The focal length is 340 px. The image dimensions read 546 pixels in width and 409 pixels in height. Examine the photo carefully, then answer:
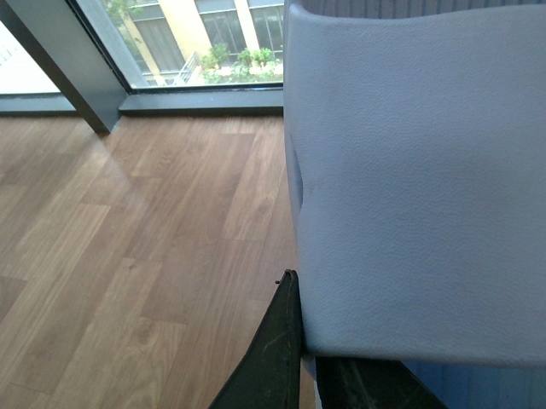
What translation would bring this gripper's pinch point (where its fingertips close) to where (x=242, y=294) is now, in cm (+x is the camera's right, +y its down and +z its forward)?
(-6.7, 14.5, 56.1)

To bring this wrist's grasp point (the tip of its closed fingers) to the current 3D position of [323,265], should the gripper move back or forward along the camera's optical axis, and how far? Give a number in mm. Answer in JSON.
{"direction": "back", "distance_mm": 30}

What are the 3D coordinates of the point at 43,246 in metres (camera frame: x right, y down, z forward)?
(-0.602, 0.099, 0.887)

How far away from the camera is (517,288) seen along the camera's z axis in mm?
62

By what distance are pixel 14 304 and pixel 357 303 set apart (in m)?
0.993

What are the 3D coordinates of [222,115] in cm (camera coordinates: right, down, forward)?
(-15.7, -29.2, 105.8)

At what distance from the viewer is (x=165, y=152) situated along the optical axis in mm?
1000

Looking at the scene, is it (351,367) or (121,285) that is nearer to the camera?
(351,367)

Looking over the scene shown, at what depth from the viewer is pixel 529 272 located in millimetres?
62

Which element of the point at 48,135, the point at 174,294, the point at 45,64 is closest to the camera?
the point at 174,294

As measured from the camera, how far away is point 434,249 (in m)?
0.065

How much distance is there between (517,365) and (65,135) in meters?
1.398

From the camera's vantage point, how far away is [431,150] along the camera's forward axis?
2.62 inches

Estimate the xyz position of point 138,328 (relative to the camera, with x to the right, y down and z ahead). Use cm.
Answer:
(-27.0, 24.0, 68.1)

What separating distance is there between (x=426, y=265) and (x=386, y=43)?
0.154 feet

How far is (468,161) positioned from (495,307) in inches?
1.09

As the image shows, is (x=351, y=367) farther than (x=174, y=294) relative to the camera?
No

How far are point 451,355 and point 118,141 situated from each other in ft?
3.884

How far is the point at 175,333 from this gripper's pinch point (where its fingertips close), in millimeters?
624

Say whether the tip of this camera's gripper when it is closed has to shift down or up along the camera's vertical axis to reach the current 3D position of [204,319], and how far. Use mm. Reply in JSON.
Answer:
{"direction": "down", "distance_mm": 190}

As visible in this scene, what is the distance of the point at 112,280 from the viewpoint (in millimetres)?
770

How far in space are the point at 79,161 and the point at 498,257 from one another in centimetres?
121.2

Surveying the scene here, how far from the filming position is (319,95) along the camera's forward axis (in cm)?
7.5

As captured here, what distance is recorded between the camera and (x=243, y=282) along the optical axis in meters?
0.678

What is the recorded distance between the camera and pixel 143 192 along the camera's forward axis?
0.913 m

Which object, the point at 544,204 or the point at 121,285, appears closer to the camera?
the point at 544,204

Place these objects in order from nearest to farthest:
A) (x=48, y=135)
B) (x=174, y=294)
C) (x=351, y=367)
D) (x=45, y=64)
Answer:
(x=351, y=367) → (x=174, y=294) → (x=45, y=64) → (x=48, y=135)
